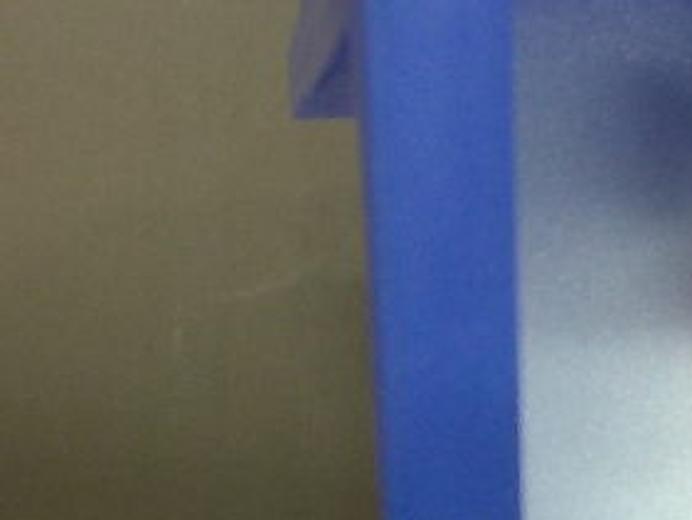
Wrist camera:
(1) what is distance of point [683, 457] to the camera
(Unit: cm)
Solution: About 28.3 cm
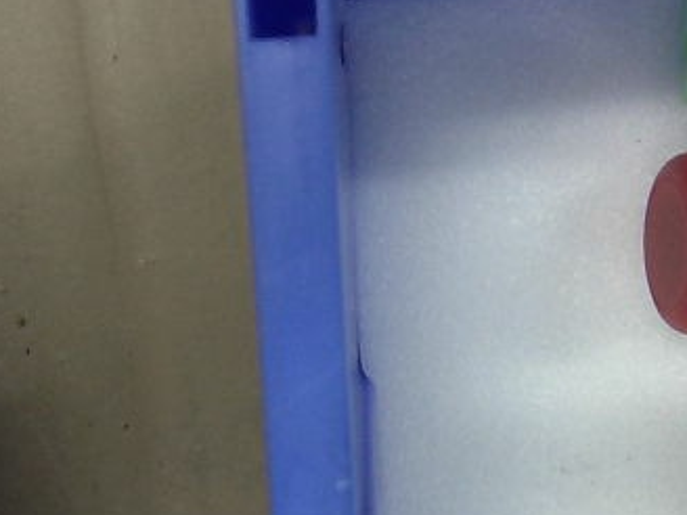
(2) what is distance of point [5, 120] to the camera
(Unit: cm)
Solution: About 23.8 cm
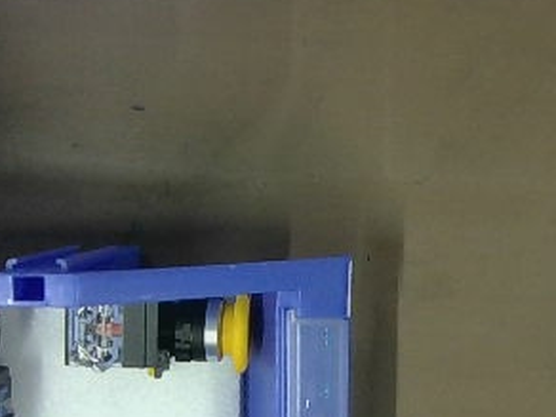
(3) what is distance of point [381, 379] to the camera
(Unit: cm)
Solution: About 42.7 cm
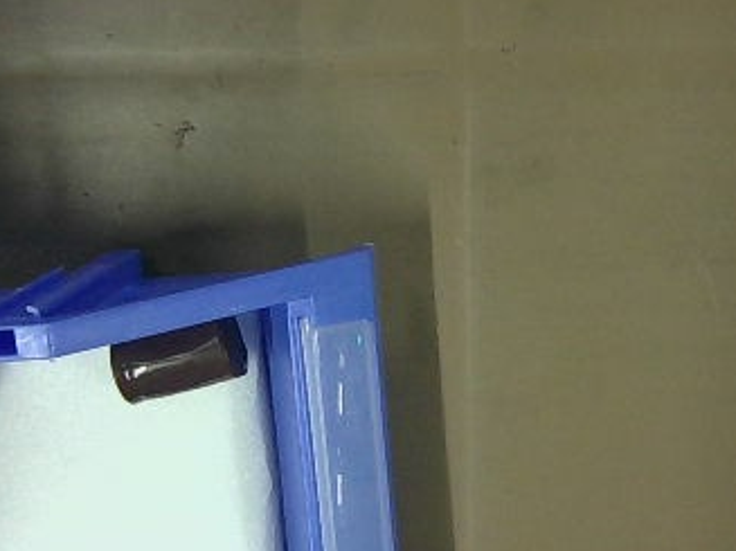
(4) what is distance of point [426, 172] to the camera
(Unit: cm)
Solution: About 44.3 cm
